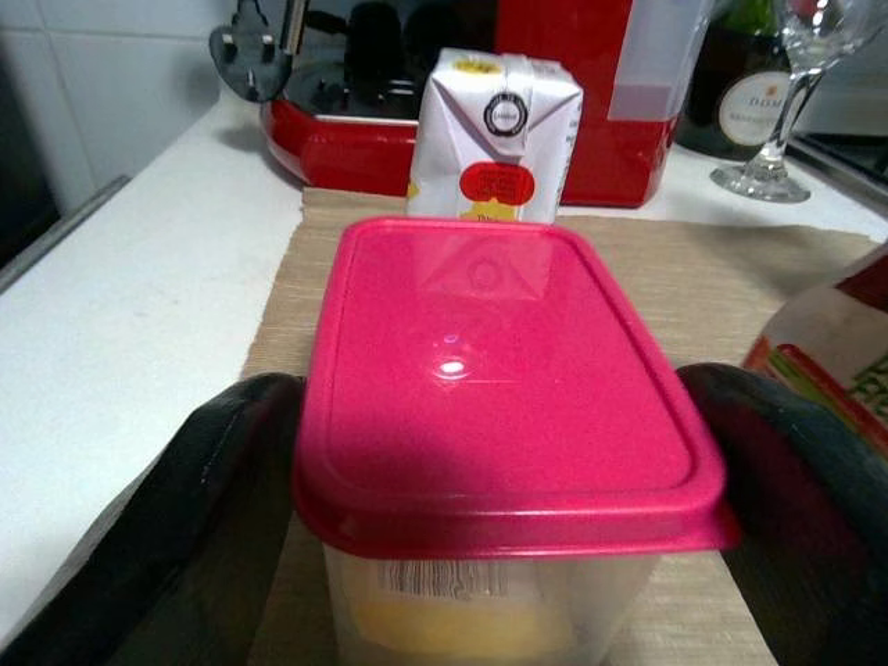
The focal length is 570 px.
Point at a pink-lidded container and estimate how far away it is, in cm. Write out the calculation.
Position in the image: (507, 451)
Opposite edges: (297, 441), (712, 441)
Apparent span = 712 − 297 = 415 px
Actual span ≈ 5.7 cm
Distance from the camera = focal length × actual span ÷ apparent span = 570 × 5.7 ÷ 415 = 7.8 cm
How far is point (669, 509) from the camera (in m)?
0.073
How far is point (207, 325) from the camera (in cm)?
23.1
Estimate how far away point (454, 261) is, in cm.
13.3
